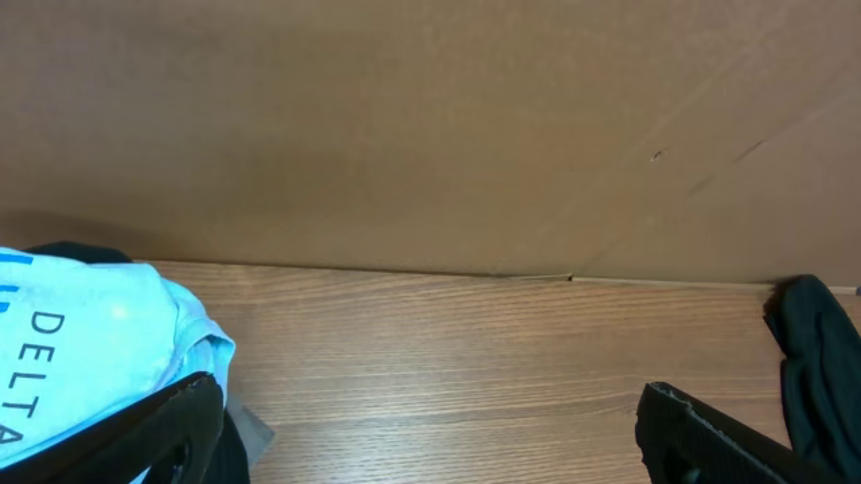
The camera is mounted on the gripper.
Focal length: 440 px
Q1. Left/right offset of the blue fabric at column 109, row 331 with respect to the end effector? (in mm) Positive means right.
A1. -201

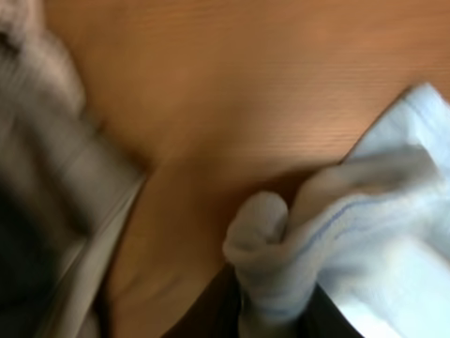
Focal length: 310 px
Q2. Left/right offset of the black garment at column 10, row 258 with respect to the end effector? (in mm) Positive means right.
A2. -108

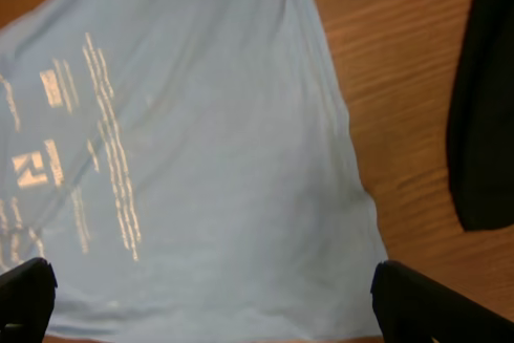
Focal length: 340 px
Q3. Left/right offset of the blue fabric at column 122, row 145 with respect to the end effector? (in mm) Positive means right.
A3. -103

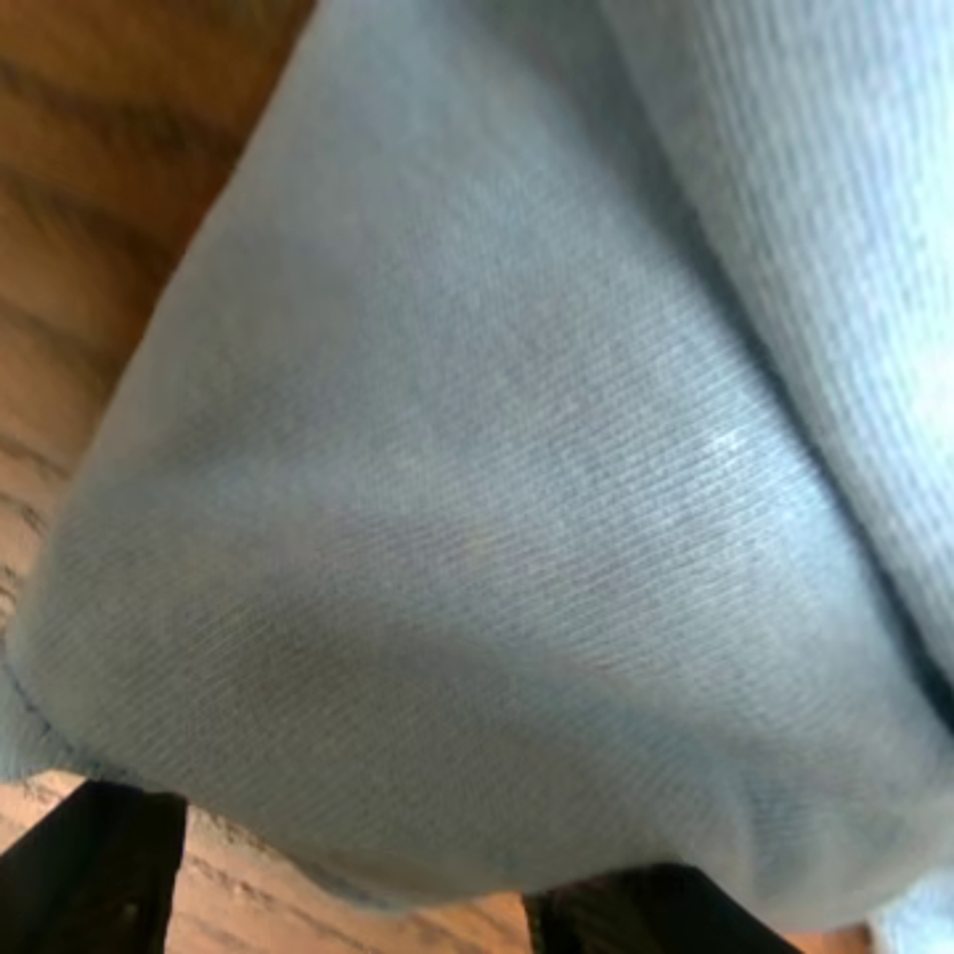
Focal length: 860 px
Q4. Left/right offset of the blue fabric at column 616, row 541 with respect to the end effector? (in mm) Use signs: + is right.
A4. +23

